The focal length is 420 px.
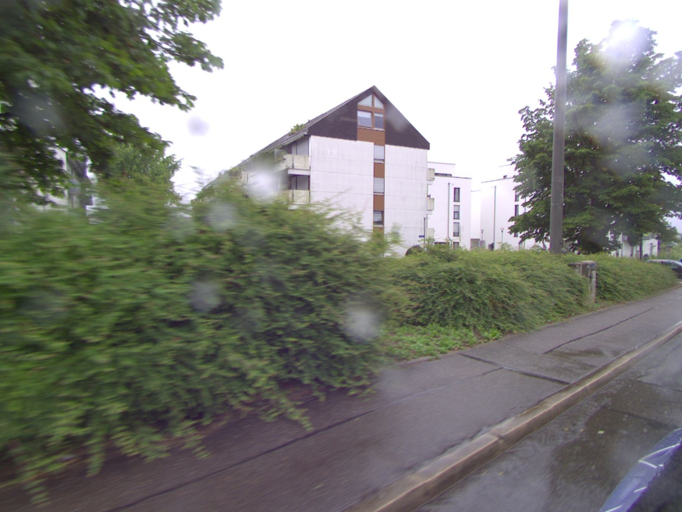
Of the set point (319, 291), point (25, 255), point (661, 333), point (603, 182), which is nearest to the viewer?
point (25, 255)

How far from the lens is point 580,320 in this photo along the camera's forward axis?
8.87 metres

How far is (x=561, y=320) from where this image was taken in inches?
341

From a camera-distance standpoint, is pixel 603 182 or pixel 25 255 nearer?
pixel 25 255

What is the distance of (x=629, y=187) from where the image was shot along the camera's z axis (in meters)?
21.5

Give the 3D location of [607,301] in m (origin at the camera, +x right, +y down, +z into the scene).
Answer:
(7.27, 1.20, 12.21)

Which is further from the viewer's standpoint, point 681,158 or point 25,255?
point 681,158

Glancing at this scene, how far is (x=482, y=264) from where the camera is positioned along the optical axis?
8.35 m

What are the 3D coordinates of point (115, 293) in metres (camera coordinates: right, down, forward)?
(-1.55, 0.25, 2.82)

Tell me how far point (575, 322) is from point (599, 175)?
18.5 m

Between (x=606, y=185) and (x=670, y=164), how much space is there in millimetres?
2904

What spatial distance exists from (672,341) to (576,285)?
2699mm

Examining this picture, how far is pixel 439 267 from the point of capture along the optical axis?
25.6 feet

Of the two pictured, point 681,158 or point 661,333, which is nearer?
point 661,333

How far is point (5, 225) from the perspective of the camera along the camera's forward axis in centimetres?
269

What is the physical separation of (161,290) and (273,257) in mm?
1104

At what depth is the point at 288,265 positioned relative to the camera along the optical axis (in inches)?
151

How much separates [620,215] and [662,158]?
10.2 feet

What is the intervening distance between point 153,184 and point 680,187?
1875 inches

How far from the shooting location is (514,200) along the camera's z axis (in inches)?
2947

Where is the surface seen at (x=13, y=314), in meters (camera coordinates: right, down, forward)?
(-2.05, 0.35, 2.53)

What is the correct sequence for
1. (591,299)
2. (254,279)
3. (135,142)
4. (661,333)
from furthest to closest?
(591,299), (661,333), (135,142), (254,279)

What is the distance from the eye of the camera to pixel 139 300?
283 cm
